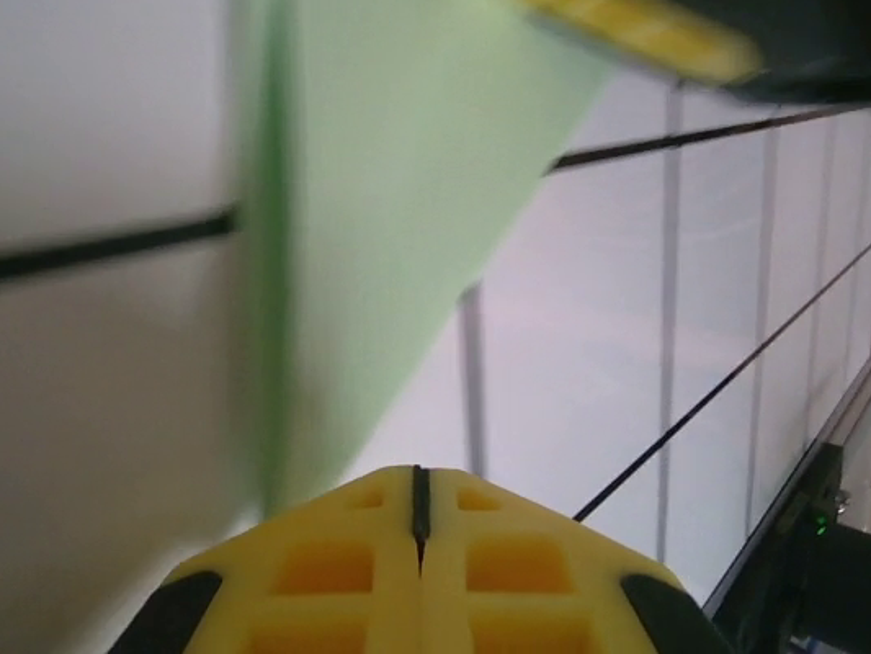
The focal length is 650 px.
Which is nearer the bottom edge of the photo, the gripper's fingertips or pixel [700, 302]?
the gripper's fingertips
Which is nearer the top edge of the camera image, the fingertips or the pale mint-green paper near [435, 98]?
the pale mint-green paper near [435, 98]
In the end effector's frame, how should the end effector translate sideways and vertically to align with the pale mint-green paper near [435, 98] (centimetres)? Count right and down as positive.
0.3, -4.6
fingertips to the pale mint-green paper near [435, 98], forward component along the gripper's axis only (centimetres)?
5.4
